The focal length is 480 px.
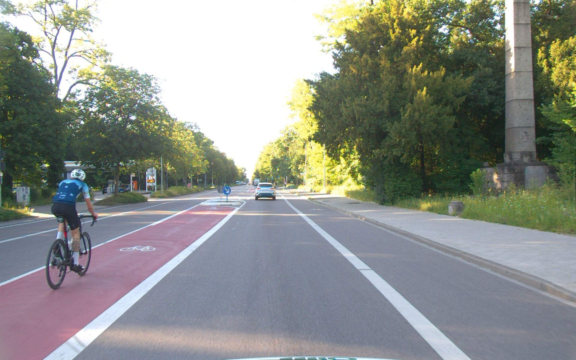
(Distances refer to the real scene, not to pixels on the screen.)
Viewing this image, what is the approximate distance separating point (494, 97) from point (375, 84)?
646cm

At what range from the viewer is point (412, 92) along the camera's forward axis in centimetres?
2450

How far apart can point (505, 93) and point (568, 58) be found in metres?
3.36

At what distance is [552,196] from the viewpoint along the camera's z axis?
1667 centimetres

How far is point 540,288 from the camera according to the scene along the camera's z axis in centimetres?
708

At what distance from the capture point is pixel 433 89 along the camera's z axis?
82.5ft

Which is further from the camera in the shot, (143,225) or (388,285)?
(143,225)

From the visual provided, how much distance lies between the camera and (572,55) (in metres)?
23.9

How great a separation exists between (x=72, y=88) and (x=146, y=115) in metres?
13.5

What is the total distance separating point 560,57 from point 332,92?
37.6 ft

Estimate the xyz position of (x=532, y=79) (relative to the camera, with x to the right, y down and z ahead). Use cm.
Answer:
(1243, -483, 2512)

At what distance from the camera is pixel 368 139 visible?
25.6 metres

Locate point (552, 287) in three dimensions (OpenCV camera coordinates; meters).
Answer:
(3.77, 1.53, 7.03)

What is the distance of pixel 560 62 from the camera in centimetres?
2409

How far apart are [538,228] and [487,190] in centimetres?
831

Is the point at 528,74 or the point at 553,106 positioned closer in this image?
the point at 553,106

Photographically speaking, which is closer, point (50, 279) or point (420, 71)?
point (50, 279)

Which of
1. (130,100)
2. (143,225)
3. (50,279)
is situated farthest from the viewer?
(130,100)

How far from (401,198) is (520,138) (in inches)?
265

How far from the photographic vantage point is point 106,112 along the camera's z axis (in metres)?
38.3

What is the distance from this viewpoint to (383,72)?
25716 millimetres

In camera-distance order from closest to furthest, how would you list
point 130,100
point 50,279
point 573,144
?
1. point 50,279
2. point 573,144
3. point 130,100

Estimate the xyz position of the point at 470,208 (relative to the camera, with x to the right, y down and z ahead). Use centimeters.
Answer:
(691, 114, 1880)
